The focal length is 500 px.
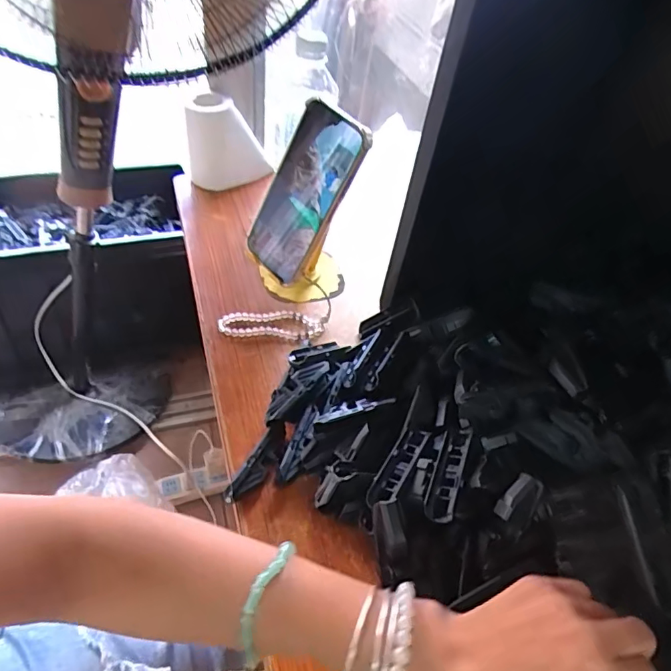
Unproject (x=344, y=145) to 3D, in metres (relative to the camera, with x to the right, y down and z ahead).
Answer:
(0.008, -0.172, 0.454)

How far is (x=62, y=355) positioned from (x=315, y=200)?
790 millimetres

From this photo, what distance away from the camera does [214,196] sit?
2.187ft

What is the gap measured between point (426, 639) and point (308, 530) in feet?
0.456

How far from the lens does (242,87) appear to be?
621mm

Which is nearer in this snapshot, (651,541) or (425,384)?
(651,541)

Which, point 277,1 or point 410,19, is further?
point 410,19

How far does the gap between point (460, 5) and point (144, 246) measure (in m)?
0.807

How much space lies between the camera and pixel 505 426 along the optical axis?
371 mm

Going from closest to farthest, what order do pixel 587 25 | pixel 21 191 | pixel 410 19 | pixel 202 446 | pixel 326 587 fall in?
pixel 326 587, pixel 587 25, pixel 410 19, pixel 202 446, pixel 21 191

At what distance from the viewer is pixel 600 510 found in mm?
332

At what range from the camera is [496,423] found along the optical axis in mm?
372

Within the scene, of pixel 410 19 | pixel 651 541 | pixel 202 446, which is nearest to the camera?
pixel 651 541

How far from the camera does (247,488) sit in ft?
1.233

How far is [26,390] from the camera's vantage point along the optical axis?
1037 mm

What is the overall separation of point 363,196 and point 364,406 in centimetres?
82.6

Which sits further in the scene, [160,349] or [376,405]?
[160,349]

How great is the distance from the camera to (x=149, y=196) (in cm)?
128.2

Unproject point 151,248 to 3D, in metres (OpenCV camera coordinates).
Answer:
(-0.368, -0.173, 1.004)

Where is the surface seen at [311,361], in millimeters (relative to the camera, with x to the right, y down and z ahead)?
(-21, 23, 440)

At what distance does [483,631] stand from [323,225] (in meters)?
0.343

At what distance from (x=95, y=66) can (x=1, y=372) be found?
72.2 cm

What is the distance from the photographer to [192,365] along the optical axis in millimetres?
1200
